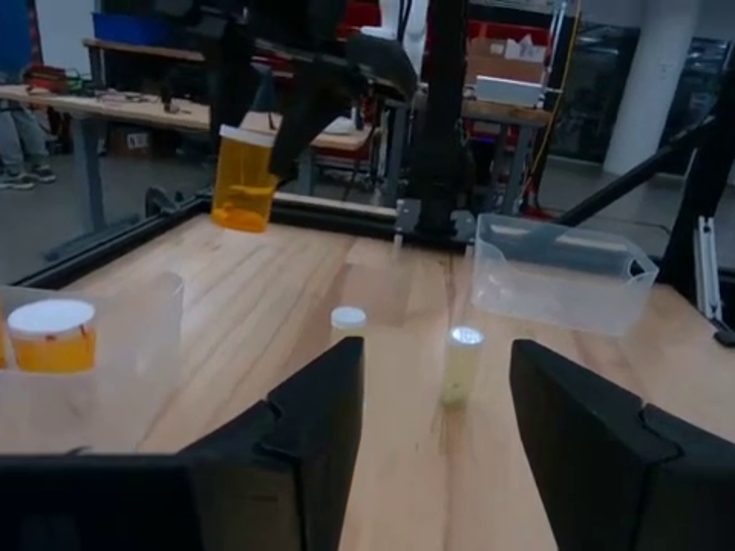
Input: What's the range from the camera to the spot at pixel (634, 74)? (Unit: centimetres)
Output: 478.0cm
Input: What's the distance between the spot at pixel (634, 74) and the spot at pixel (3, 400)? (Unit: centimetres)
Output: 574.4cm
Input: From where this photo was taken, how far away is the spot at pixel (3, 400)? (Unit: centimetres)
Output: 25.8cm
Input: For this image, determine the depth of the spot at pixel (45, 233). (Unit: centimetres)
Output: 293.3cm
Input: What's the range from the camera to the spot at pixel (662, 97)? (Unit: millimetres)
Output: 4731mm
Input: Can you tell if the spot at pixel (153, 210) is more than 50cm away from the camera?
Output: yes
